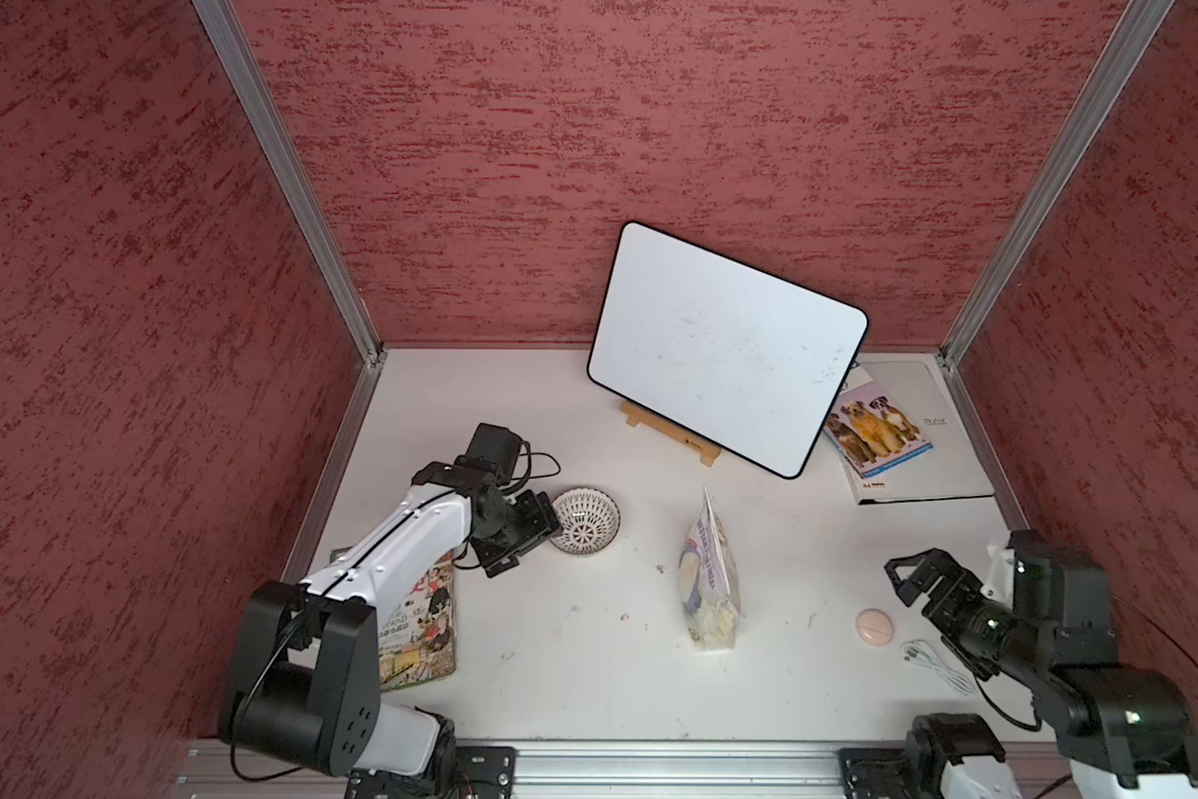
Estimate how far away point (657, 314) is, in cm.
99.5
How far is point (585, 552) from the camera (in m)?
0.93
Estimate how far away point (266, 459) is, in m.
0.94
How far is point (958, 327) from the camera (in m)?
1.21
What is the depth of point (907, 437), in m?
1.07
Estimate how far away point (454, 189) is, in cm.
100.4
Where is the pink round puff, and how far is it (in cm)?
(875, 626), 86.5 cm
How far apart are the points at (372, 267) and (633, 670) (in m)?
0.83
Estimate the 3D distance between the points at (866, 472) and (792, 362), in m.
0.25
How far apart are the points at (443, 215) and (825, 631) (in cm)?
89.9
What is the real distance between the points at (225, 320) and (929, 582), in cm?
93.1
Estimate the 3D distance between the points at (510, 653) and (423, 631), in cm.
13.0
